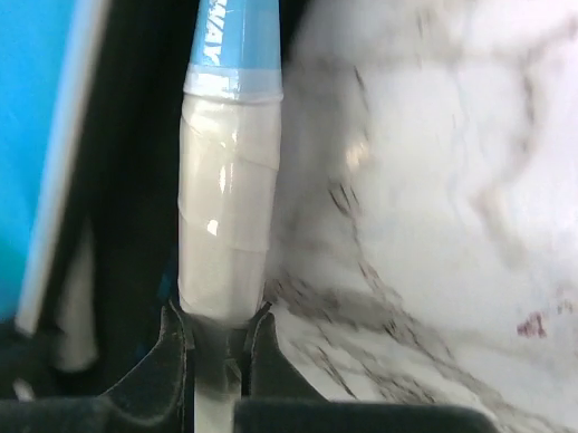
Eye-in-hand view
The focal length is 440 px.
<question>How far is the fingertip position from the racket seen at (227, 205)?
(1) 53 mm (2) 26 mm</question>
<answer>(1)</answer>
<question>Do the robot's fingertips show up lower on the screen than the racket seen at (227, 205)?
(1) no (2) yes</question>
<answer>(2)</answer>
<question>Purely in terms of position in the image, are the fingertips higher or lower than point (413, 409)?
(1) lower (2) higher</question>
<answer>(2)</answer>
